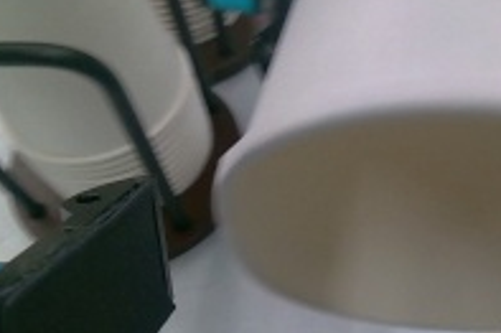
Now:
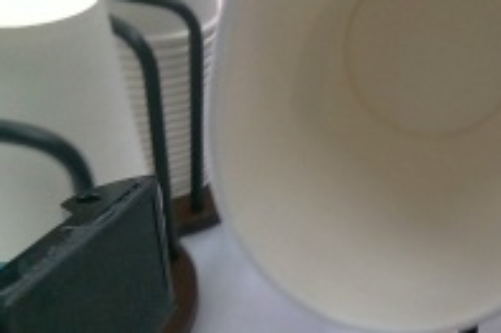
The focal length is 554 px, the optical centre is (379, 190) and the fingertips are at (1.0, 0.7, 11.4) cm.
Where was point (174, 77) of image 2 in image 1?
out of view
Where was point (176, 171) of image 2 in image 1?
[195, 17]
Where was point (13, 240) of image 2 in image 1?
[70, 147]
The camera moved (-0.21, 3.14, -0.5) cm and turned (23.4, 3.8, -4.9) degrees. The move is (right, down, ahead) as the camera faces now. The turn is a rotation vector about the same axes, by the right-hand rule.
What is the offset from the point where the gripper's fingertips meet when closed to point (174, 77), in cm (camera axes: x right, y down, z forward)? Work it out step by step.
Match in image 1: out of view, so can't triangulate
Depth by eye ≈ 26.0 cm
Right of the camera = (x - centre x) × depth / focal length = (174 - 379) × 26.0 / 554 = -9.6 cm
Down from the camera = (y - centre y) × depth / focal length = (77 - 190) × 26.0 / 554 = -5.3 cm
From the fingertips = (right, down, depth) - fingertips = (-9.6, -5.3, 26.0) - (1.0, 0.7, 11.4) = (-10.6, -6.0, 14.6) cm
Between the fingers? no
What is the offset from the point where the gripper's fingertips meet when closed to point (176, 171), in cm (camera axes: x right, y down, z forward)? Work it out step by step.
Match in image 1: (195, 17)
Lens distortion: small
Without the rotation = (195, 17) rotated by (-23.4, -3.8, 4.9) degrees = (168, 231)
Parallax in y = 231 - 171 = 60 px
Pixels from centre = 231 - 190 = 41 px
Depth = (focal length × move down - pixels from centre × move ahead) / parallax = (554 × 3.14 - 41 × (-0.5)) / 60 = (1739.56 - (-20.5)) / 60 = 1760.06 / 60 = 29.3 cm
Right of the camera = (x - centre x) × depth / focal length = (176 - 379) × 29.3 / 554 = -10.7 cm
Down from the camera = (y - centre y) × depth / focal length = (171 - 190) × 29.3 / 554 = -1.0 cm
From the fingertips = (right, down, depth) - fingertips = (-10.7, -1.0, 29.3) - (1.0, 0.7, 11.4) = (-11.7, -1.7, 17.9) cm
Between the fingers? no
